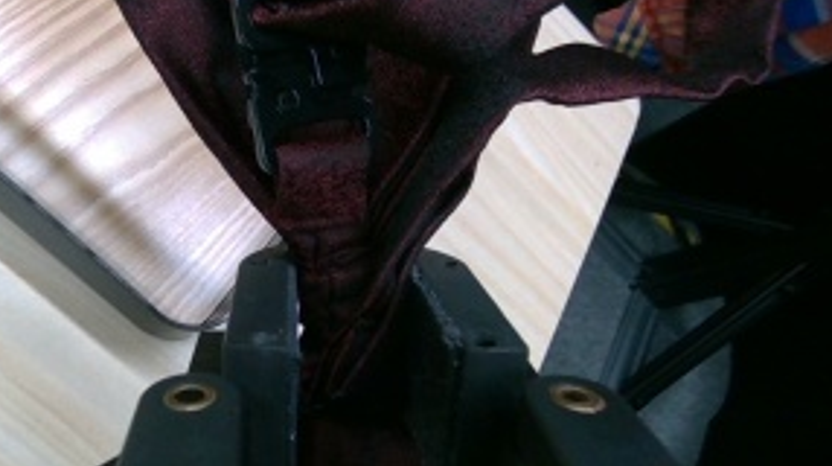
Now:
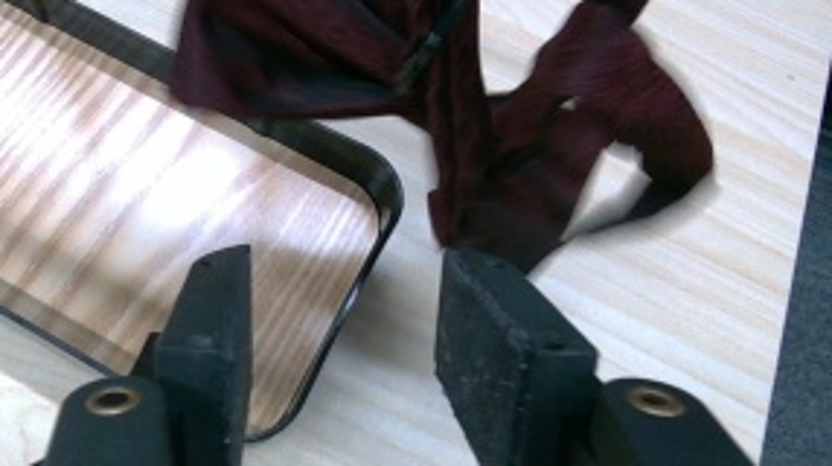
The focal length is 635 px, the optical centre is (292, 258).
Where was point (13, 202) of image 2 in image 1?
[3, 82]
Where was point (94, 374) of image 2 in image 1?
[49, 252]
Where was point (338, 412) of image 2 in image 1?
hidden
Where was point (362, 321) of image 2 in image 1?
hidden
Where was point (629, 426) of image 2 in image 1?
on the gripper
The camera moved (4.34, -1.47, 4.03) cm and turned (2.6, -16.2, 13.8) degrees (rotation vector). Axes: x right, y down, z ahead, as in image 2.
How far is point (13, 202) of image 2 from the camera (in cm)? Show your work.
In image 1: (3, 82)
Lens distortion: small
Without the rotation = (3, 82) rotated by (-2.6, 16.2, -13.8) degrees = (174, 173)
Parallax in x = 174 − 13 = 161 px
Pixels from centre = 174 − 292 = -118 px
Depth = (focal length × move right − pixels from centre × move ahead) ÷ parallax = (635 × 4.34 − (-118) × 4.03) ÷ 161 = (2755.9 − (-475.54)) ÷ 161 = 3231.44 ÷ 161 = 20.1 cm
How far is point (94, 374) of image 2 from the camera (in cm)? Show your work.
In image 1: (49, 252)
Lens distortion: small
Without the rotation = (49, 252) rotated by (-2.6, 16.2, -13.8) degrees = (246, 314)
Parallax in x = 246 − 94 = 152 px
Pixels from centre = 246 − 292 = -46 px
Depth = (focal length × move right − pixels from centre × move ahead) ÷ parallax = (635 × 4.34 − (-46) × 4.03) ÷ 152 = (2755.9 − (-185.38)) ÷ 152 = 2941.28 ÷ 152 = 19.4 cm
